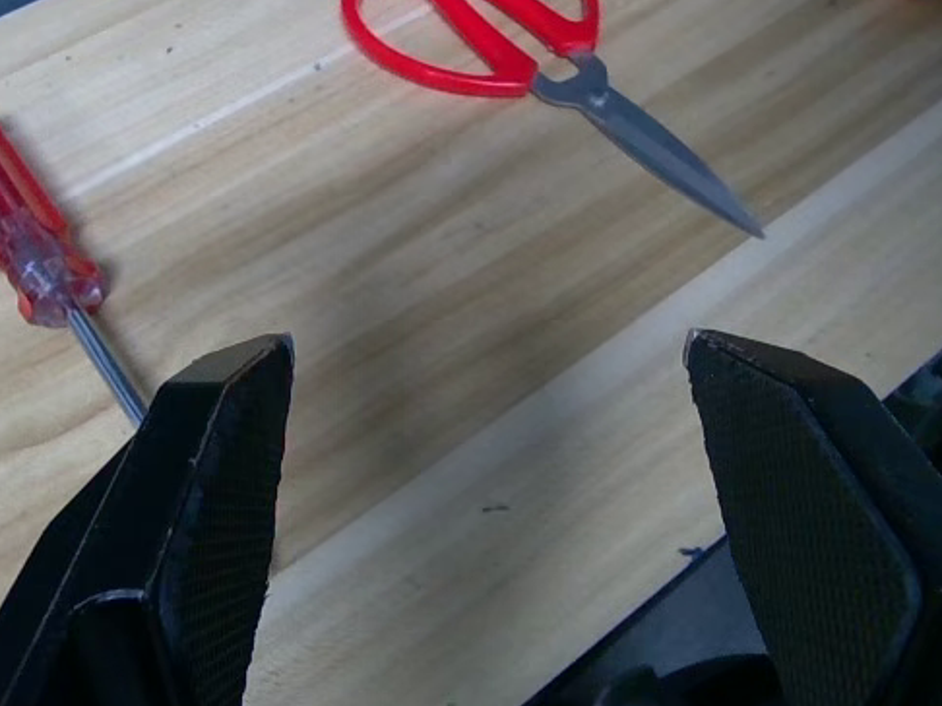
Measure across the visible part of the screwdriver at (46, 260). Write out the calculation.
Real size ~ 1.8 cm
Edges: (12, 284), (72, 244)
Apparent size = sqrt((72 - 12)**2 + (284 - 244)**2) = 72 px
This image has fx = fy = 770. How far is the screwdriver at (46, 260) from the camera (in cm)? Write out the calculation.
Distance = focal length * real size / apparent size = 770 * 1.8 / 72 = 19.2 cm
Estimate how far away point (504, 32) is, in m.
0.264
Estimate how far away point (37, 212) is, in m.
0.214
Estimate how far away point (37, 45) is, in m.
0.271
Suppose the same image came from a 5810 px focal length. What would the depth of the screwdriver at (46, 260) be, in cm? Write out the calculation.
Distance = focal length * real size / apparent size = 5810 * 1.8 / 72 = 145.2 cm
